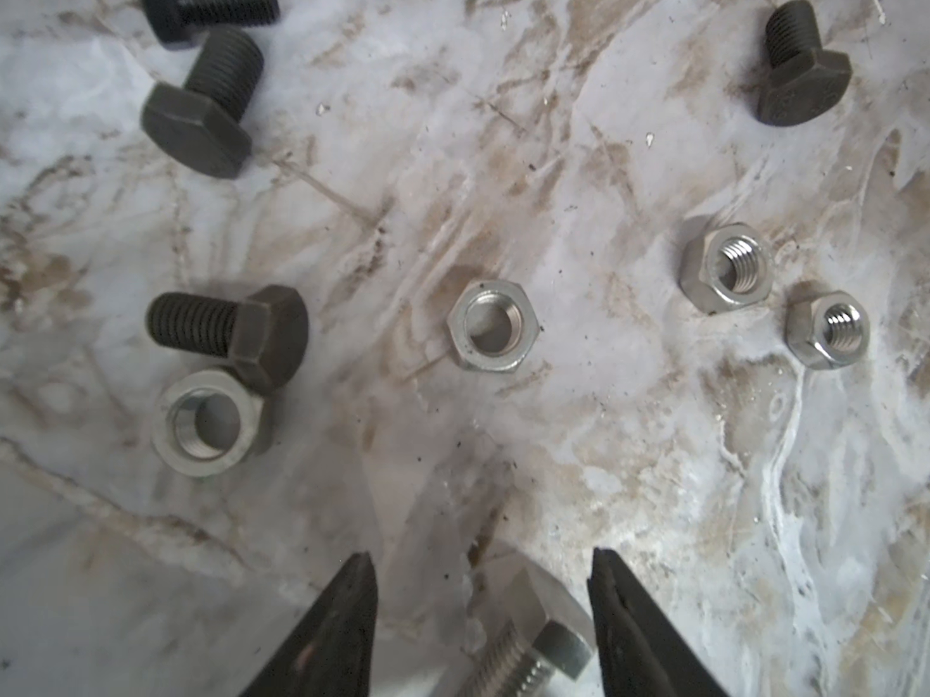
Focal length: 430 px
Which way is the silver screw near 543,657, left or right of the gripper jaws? right
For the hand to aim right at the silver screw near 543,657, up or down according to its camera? down
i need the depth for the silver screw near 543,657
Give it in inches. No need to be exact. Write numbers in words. four inches
